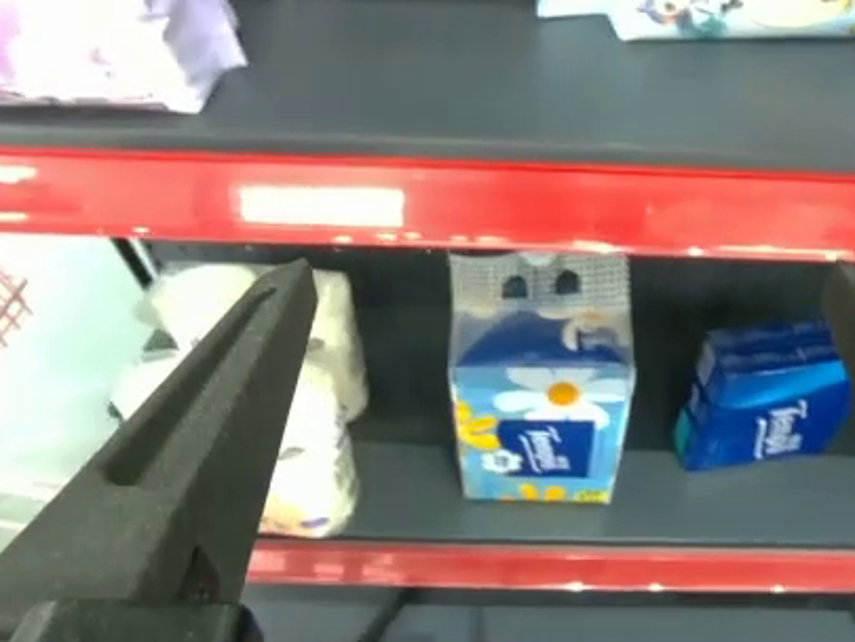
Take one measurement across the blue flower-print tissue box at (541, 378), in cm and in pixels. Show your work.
Actual span ≈ 13.1 cm
Opposite edges: (450, 378), (634, 378)
Span in the image = 634 − 450 = 184 px
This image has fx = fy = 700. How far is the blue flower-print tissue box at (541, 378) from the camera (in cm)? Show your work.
Distance = focal length × actual span / span in the image = 700 × 13.1 / 184 = 49.8 cm
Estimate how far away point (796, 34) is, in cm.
37.3
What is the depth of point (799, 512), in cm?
63.8
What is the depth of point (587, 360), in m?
0.497
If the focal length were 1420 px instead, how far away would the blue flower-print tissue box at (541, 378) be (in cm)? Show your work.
Distance = focal length × actual span / span in the image = 1420 × 13.1 / 184 = 101.1 cm
